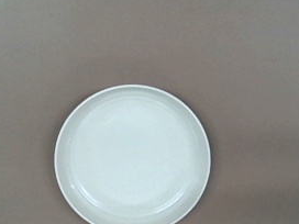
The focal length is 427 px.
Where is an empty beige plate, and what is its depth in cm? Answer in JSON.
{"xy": [132, 160], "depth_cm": 56.1}
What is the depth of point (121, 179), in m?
0.566
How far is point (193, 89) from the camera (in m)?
0.545
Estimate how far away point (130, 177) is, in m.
0.565
